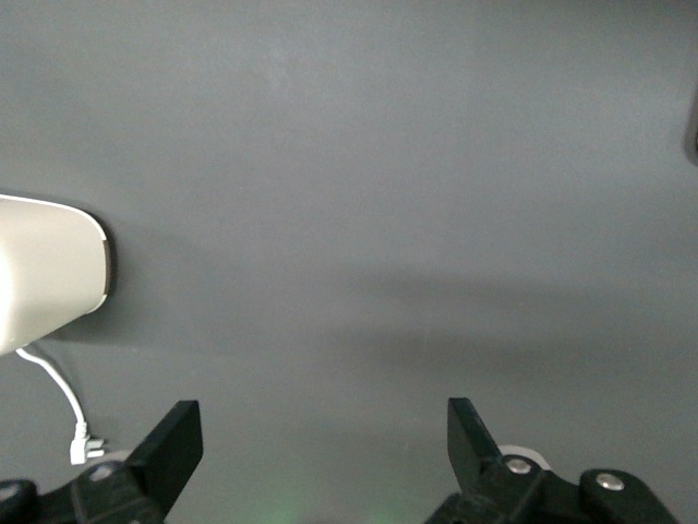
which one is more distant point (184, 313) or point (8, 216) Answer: Point (184, 313) is the farther one.
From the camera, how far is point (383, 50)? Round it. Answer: Close to 46 cm.
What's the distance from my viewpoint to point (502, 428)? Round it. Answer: It's about 57 cm away.
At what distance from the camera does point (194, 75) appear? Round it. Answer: I'd estimate 47 cm.
